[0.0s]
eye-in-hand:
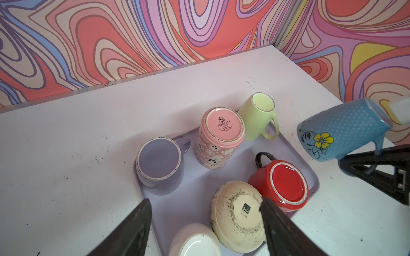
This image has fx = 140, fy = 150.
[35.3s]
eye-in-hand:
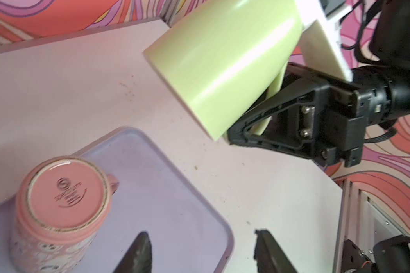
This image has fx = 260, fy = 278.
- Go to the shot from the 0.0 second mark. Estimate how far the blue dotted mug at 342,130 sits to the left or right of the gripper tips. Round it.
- 21 centimetres right
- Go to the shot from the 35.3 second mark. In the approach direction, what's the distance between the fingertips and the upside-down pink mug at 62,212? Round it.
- About 12 centimetres
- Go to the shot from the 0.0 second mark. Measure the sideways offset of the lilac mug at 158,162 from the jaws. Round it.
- 8 centimetres left
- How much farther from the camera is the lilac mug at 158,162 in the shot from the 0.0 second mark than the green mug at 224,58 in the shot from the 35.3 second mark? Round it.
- 8 centimetres
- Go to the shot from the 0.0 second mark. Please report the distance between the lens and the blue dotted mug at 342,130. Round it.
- About 22 centimetres
